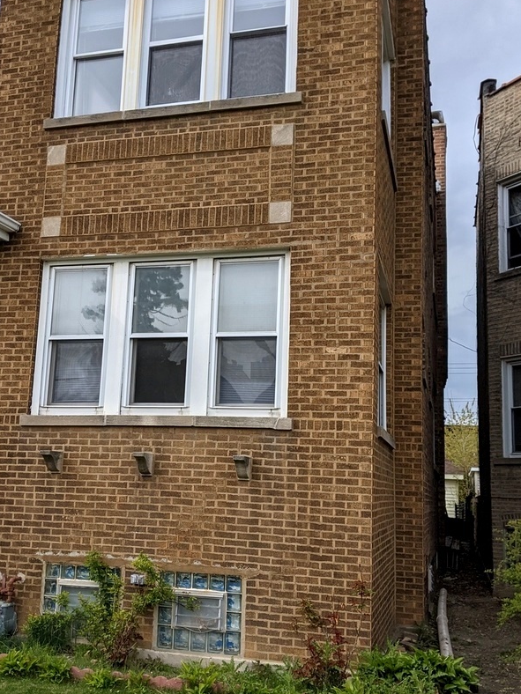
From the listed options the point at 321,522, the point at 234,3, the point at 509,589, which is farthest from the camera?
the point at 509,589

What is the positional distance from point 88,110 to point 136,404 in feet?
11.1

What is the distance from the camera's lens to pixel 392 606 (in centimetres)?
849

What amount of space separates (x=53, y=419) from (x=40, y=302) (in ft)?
4.08

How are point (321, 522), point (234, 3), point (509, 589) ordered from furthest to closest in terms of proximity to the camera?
point (509, 589) > point (234, 3) > point (321, 522)

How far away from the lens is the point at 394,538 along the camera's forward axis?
888 cm

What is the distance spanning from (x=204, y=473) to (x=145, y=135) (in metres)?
3.49

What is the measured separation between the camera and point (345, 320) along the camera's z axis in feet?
23.6

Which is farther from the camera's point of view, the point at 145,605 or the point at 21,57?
the point at 21,57

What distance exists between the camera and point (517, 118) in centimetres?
1557

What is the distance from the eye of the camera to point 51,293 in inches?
319

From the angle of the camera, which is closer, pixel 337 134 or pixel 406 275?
pixel 337 134

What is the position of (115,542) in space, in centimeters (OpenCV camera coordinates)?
(-135, 182, 731)

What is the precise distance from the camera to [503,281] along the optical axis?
15131 millimetres

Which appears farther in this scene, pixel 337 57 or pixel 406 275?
pixel 406 275

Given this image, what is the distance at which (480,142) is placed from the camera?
17.5 meters

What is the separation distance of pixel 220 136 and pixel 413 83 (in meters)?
3.57

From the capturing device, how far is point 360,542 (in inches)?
265

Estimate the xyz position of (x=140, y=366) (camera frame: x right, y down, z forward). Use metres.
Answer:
(-1.19, 0.20, 7.78)

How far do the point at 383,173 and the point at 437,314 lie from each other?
9520 mm

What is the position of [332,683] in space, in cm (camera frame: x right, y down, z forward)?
(57, 265, 625)

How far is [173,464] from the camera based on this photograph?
7.29 meters

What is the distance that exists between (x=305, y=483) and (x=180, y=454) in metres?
1.20
